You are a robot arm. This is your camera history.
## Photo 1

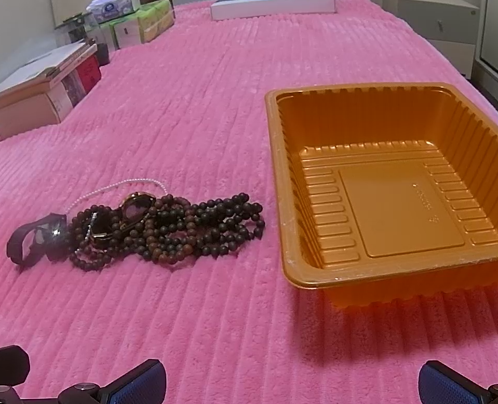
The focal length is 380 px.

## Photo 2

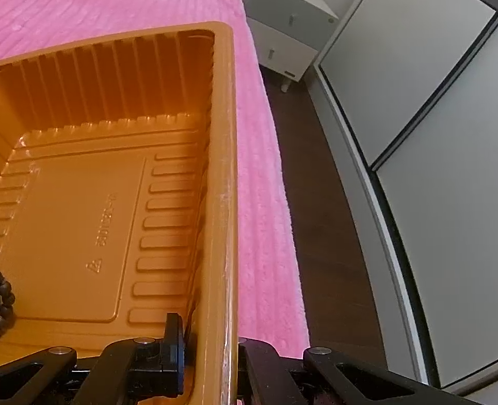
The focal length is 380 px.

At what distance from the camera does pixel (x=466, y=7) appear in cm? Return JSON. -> {"result_cm": 109.4}
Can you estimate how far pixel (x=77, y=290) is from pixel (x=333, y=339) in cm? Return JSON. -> {"result_cm": 95.9}
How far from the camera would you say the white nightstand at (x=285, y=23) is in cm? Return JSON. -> {"result_cm": 156.1}
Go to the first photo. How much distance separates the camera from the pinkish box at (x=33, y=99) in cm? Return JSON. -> {"result_cm": 59.9}
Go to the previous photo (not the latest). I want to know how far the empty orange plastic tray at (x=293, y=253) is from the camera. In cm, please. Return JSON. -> {"result_cm": 21.2}
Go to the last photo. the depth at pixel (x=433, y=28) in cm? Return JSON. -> {"result_cm": 124.0}
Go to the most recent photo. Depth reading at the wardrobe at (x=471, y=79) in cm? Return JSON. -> {"result_cm": 106.6}
